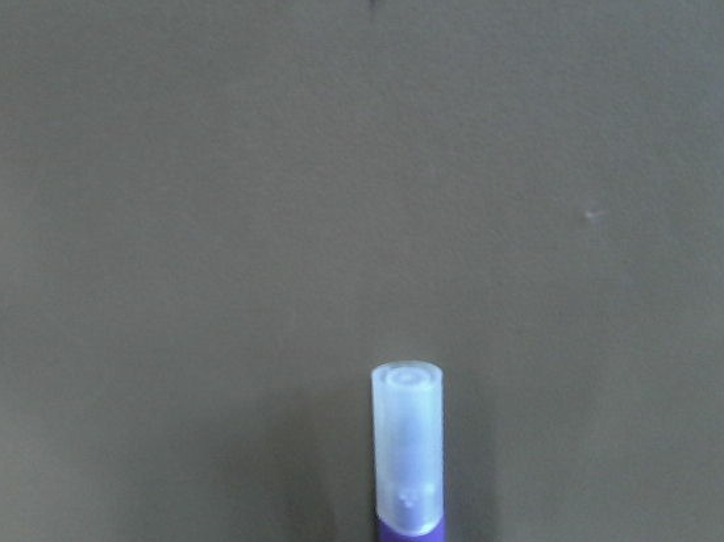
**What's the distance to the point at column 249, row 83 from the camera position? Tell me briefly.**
Approximately 12.8cm.

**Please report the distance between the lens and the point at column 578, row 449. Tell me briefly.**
Around 14.9cm.

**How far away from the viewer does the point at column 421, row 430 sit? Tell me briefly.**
Maybe 13.5cm.

